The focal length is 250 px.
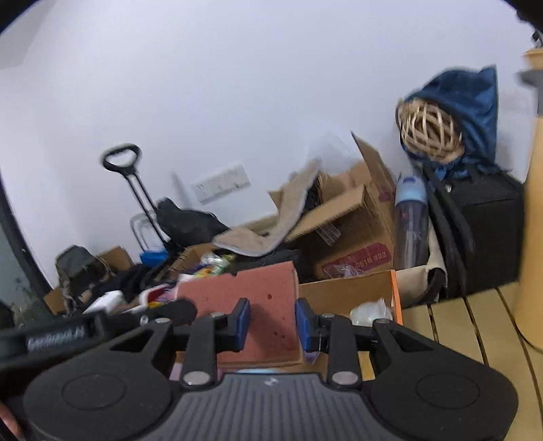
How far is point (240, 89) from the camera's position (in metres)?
0.767

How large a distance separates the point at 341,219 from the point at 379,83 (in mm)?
514

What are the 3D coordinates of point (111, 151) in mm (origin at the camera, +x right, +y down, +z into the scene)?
(-573, -335, 716)

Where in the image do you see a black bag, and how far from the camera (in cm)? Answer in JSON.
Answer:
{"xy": [482, 224], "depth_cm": 39.1}

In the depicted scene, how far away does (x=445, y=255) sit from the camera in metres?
0.315

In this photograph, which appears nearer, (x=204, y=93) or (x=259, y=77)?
(x=259, y=77)

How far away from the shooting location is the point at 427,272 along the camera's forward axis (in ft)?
1.142

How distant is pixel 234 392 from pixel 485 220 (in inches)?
22.48

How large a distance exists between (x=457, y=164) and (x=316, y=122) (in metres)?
0.466

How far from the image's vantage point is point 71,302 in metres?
1.088

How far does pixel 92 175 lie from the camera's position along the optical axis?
45.50 inches

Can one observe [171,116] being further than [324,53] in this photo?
Yes

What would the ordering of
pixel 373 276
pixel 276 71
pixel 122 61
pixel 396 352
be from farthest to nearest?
pixel 122 61, pixel 276 71, pixel 373 276, pixel 396 352

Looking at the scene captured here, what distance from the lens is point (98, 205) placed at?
4.109 feet

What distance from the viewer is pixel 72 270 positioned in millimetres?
1221

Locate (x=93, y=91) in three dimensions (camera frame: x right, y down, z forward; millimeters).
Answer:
(-943, -813, 887)

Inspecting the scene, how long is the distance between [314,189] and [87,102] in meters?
1.333

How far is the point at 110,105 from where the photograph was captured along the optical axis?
91.3 cm
